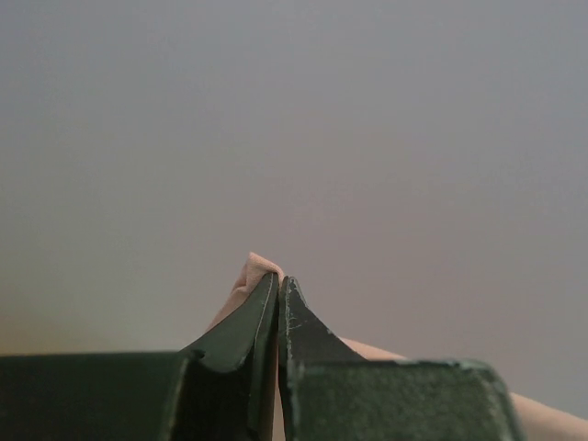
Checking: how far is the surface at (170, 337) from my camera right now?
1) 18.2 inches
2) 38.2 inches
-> 1
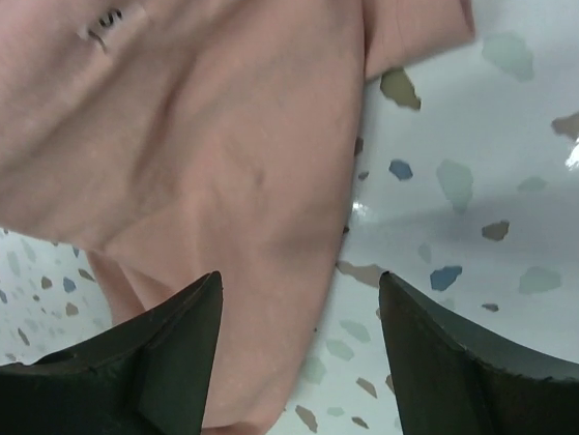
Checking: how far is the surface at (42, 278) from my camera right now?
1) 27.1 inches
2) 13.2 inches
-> 2
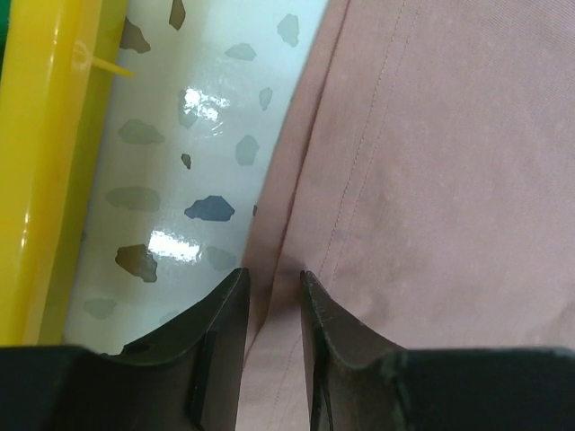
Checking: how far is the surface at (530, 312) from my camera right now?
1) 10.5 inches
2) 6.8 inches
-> 2
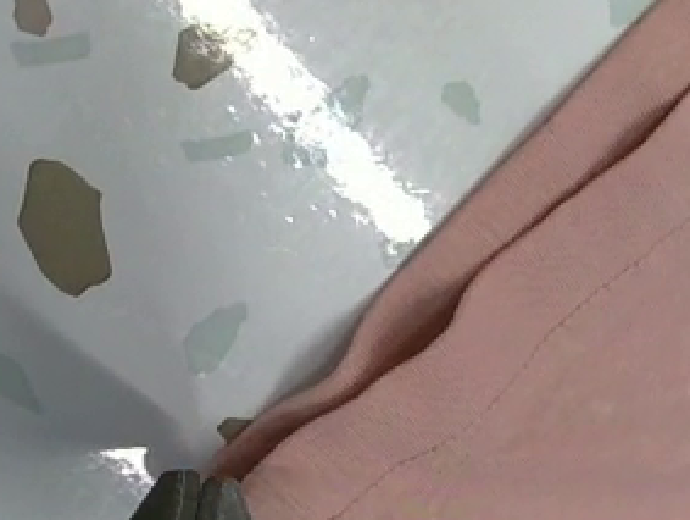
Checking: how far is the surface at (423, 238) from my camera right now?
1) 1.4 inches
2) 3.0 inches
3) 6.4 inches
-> 3
